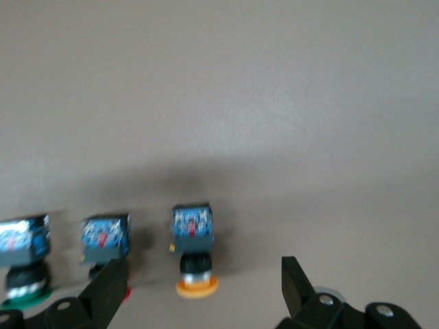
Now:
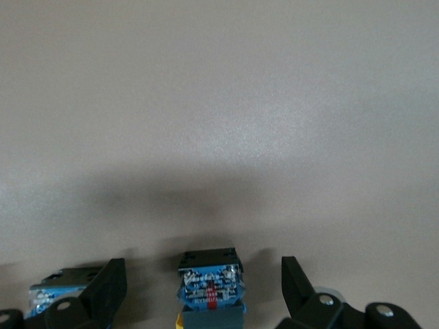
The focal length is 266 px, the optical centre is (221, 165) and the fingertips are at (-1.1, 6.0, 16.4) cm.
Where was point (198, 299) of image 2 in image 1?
[183, 230]
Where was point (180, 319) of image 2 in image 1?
[173, 242]
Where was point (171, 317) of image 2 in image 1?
[167, 245]
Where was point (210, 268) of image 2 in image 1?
[191, 210]
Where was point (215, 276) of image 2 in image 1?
[194, 216]
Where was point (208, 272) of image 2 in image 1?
[190, 213]
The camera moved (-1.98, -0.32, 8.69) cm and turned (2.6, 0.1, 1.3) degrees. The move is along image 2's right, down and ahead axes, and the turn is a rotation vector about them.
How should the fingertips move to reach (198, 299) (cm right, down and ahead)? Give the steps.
Same point in image 1: (183, 230)
Lens distortion: small
Corrected for the turn = (183, 230) rotated by (-2.6, -0.1, -1.3) degrees = (184, 244)
Disparity in y = 244 - 299 = -55 px
Pixels from centre = 244 - 165 = 79 px
Depth = (focal length × move down - pixels from centre × move ahead) / disparity = (266 × (-0.32) - 79 × 8.69) / (-55) = (-85.12 - 686.51) / (-55) = -771.63 / (-55) = 14.0 cm
Right of the camera = (x - centre x) × depth / focal length = (198 - 221) × 14.0 / 266 = -1.2 cm
Down from the camera = (y - centre y) × depth / focal length = (299 - 165) × 14.0 / 266 = 7.1 cm
From the fingertips = (right, down, depth) - fingertips = (-1.2, 7.1, 14.0) - (-1.1, 6.0, 16.4) = (-0.1, 1.1, -2.4) cm
Between the fingers? yes
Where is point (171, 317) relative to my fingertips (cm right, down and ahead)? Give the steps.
Same point in image 1: (167, 245)
Lens distortion: small
Corrected for the turn = (167, 245) rotated by (-2.6, -0.1, -1.3) degrees = (168, 260)
Disparity in y = 260 - 317 = -57 px
Pixels from centre = 260 - 165 = 95 px
Depth = (focal length × move down - pixels from centre × move ahead) / disparity = (266 × (-0.32) - 95 × 8.69) / (-57) = (-85.12 - 825.55) / (-57) = -910.67 / (-57) = 16.0 cm
Right of the camera ≈ -3.0 cm
Down from the camera ≈ 9.3 cm
From the fingertips = (right, down, depth) - fingertips = (-3.0, 9.3, 16.0) - (-1.1, 6.0, 16.4) = (-1.9, 3.3, -0.4) cm
Between the fingers? no
